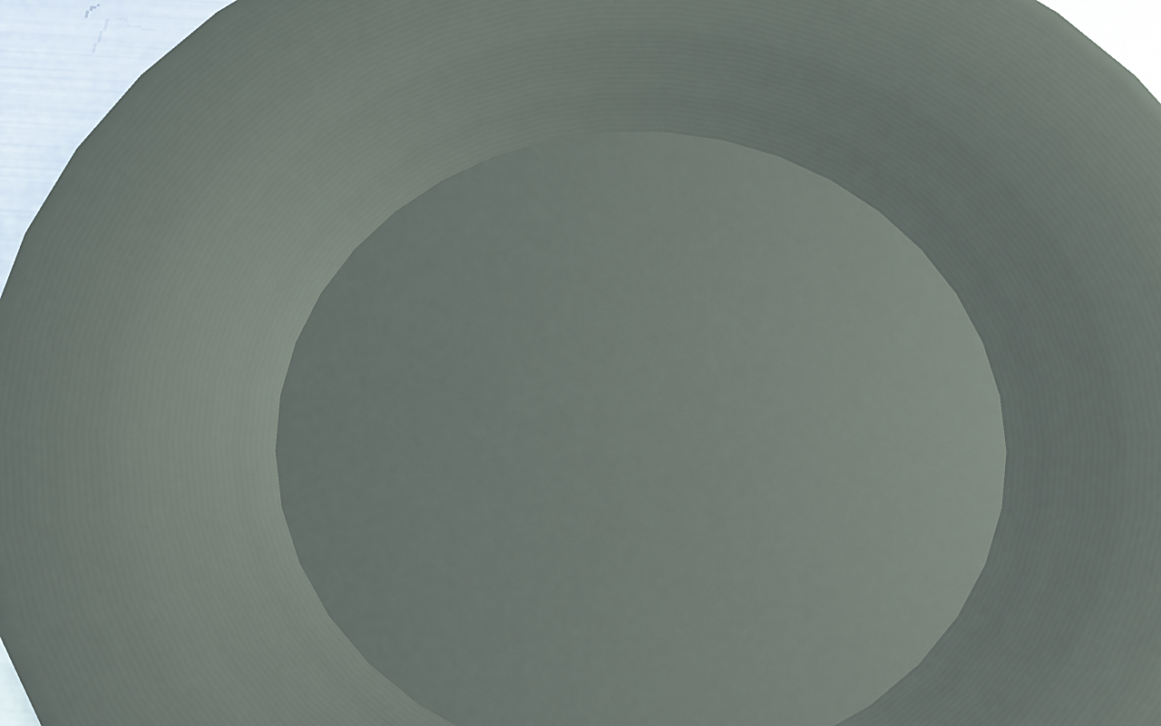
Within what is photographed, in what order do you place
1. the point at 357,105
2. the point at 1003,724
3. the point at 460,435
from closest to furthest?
the point at 1003,724
the point at 460,435
the point at 357,105

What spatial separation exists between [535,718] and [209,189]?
103 mm

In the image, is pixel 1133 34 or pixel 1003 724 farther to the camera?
pixel 1133 34

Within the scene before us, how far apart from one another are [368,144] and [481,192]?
21 mm

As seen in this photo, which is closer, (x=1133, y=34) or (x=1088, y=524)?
(x=1088, y=524)

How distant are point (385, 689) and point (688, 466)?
0.191 feet

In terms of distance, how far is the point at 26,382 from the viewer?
31.1 centimetres

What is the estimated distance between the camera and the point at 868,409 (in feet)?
1.063

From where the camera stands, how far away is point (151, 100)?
0.338 m

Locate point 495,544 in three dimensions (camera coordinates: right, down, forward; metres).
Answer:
(-0.013, 0.028, 0.312)

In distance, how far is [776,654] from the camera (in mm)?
303

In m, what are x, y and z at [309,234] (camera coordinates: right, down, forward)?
(-0.045, -0.021, 0.338)

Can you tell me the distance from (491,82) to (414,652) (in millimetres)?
103

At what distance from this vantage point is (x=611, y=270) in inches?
13.28

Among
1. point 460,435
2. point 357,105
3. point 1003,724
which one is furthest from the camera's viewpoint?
point 357,105

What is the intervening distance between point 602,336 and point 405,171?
0.150ft

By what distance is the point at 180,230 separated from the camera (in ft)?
1.086

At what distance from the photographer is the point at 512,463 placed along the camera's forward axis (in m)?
0.319

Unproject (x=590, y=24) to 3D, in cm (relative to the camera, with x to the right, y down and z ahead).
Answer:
(0.2, -5.8, 35.5)

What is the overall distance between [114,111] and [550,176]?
0.238 ft

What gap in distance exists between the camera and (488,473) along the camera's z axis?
31.8 centimetres

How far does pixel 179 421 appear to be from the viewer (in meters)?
0.317
